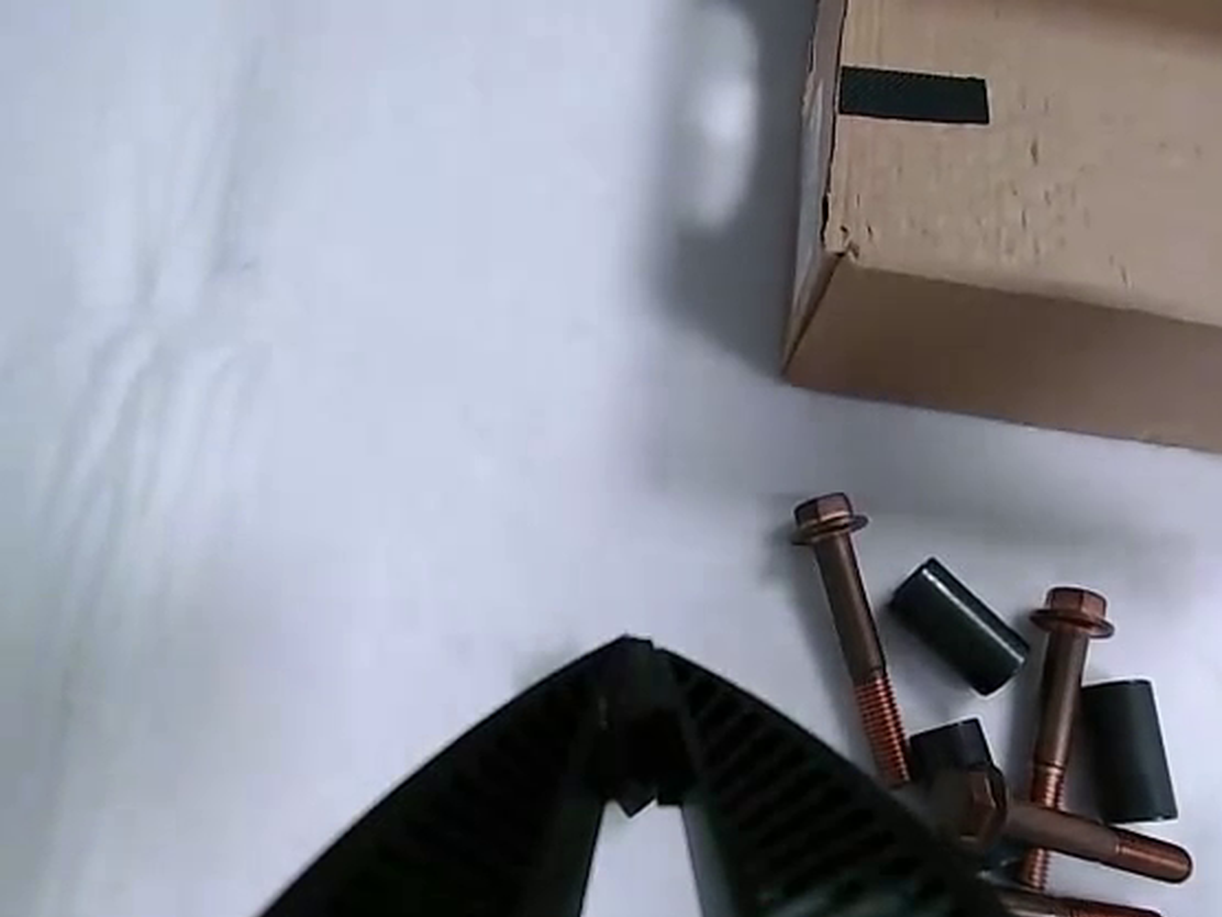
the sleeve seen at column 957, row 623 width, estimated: 0.018 m
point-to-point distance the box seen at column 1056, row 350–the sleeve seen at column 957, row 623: 0.070 m
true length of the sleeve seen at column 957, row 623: 0.035 m
